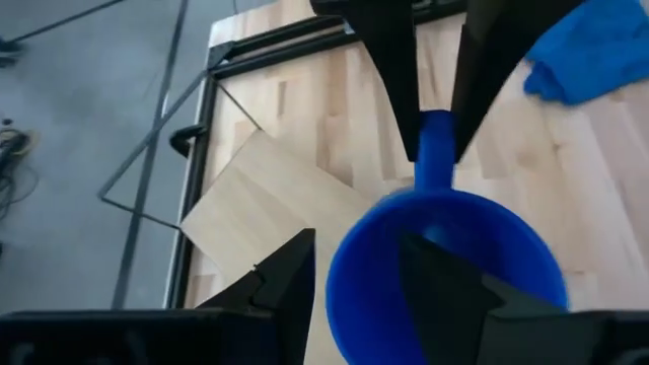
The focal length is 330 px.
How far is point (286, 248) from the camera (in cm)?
8.7
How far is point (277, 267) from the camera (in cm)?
7.6
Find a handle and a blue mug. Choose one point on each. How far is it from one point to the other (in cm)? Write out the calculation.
Handle: at (436, 158), depth ≈ 13.4 cm
Blue mug: at (462, 221), depth ≈ 14.0 cm
Offset across the image ≈ 2.9 cm
Depth offset = 14.0 − 13.4 = 0.6 cm
Total distance = √(offset across the image² + depth offset²) = √(2.9² + 0.6²) = 3.0 cm
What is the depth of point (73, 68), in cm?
253.6
